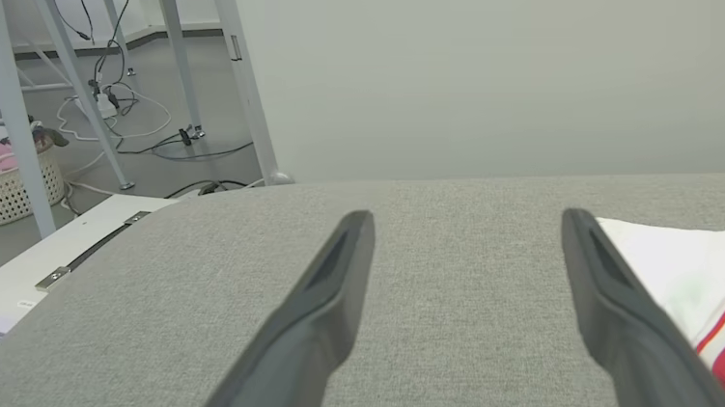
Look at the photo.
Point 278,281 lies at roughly 348 millimeters from the camera.
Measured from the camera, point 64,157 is 1643 millimeters away.
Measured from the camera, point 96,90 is 1961 millimeters away.
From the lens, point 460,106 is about 647 millimeters away.
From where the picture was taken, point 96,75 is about 2339 millimeters away.
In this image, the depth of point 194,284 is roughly 370 millimeters.
